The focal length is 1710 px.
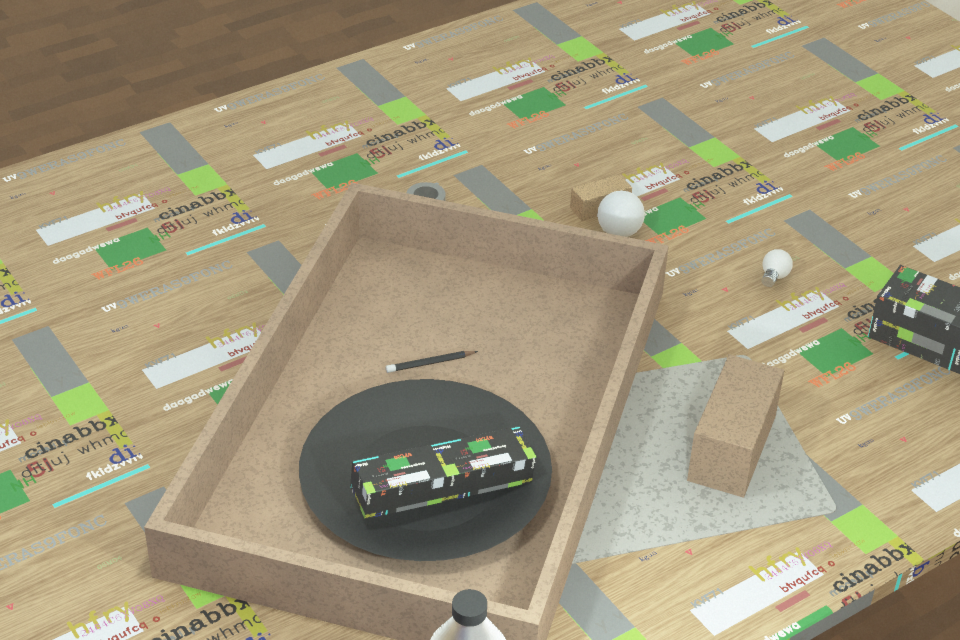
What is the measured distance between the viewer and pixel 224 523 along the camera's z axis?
5.817 ft

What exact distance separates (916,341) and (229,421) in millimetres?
800

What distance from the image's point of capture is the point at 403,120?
234.6cm

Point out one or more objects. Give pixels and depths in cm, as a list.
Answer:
- bulb (776, 266): 207.9 cm
- plate (410, 427): 188.2 cm

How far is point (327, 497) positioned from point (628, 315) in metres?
0.465

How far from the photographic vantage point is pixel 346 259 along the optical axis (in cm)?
210.7

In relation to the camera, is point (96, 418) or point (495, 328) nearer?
point (96, 418)

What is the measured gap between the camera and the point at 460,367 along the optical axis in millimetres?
1964

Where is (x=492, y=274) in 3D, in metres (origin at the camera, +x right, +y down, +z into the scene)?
(0.015, -0.056, 2.093)

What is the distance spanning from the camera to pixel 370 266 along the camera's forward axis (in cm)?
209.9

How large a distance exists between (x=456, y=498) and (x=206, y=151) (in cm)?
73.3

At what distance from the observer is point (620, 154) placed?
229.8 centimetres

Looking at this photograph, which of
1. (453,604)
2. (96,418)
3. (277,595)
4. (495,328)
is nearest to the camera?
(453,604)

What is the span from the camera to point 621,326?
2026 millimetres

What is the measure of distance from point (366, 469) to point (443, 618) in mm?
193

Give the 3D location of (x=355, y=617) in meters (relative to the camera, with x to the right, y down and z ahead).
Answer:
(-0.121, 0.290, 1.664)

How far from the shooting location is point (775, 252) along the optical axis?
6.849 feet

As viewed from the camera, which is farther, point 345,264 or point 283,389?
point 345,264
